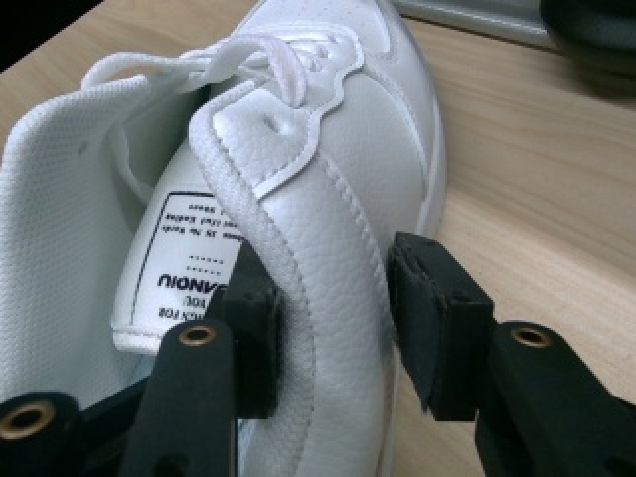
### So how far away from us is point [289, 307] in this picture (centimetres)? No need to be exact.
8 cm

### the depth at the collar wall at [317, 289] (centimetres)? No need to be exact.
8 cm

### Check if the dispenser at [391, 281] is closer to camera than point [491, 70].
no dispenser in this image

